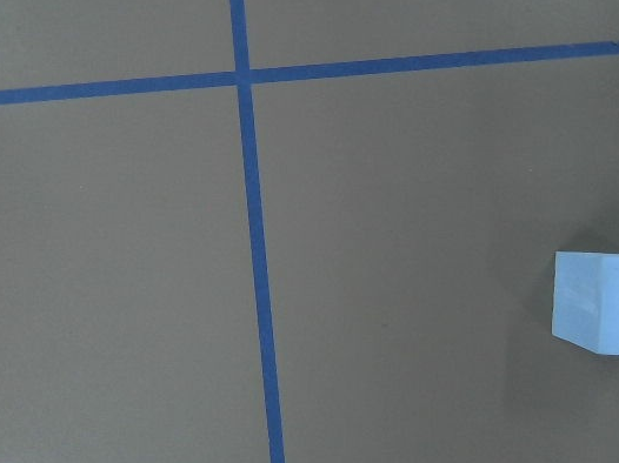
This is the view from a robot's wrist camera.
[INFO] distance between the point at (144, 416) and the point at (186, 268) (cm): 10.8
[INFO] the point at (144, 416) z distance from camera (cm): 38.5
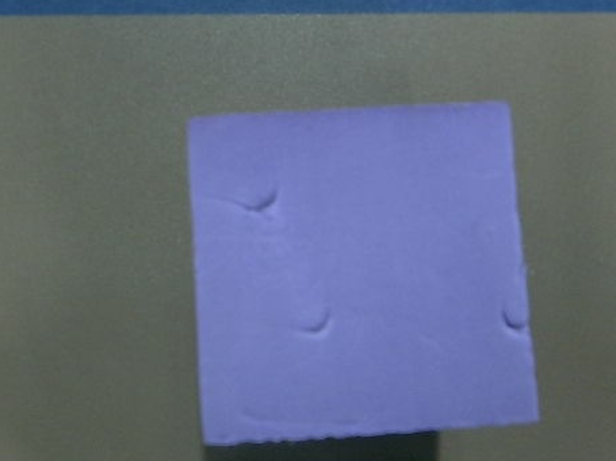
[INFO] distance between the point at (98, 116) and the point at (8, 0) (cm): 4.2
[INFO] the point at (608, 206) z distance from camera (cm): 18.4
